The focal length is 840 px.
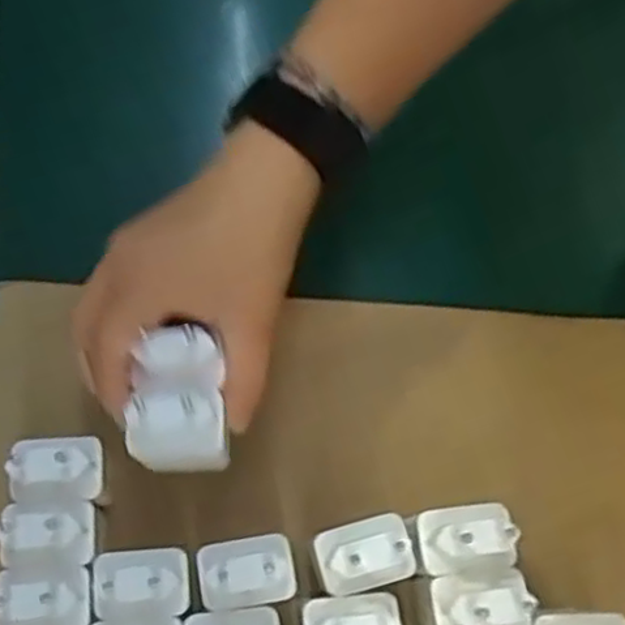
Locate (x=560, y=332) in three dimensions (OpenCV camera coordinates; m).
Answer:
(0.126, 0.010, 0.445)

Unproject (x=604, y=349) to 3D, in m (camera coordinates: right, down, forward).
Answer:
(0.148, 0.019, 0.444)

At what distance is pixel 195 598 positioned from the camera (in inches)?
13.75

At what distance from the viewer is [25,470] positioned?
0.337 metres

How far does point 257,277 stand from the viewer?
1.111ft

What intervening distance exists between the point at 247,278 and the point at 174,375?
49mm

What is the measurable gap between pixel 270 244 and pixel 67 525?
5.52 inches

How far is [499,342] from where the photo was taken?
44.3 centimetres

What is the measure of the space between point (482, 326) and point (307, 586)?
0.517 ft

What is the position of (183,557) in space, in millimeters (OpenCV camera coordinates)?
(-55, 104, 352)

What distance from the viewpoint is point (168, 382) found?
1.104ft

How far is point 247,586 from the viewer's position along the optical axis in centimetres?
33.5

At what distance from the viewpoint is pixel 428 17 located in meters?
0.362

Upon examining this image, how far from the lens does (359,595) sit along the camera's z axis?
35.5 cm

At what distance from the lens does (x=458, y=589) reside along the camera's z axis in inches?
14.08
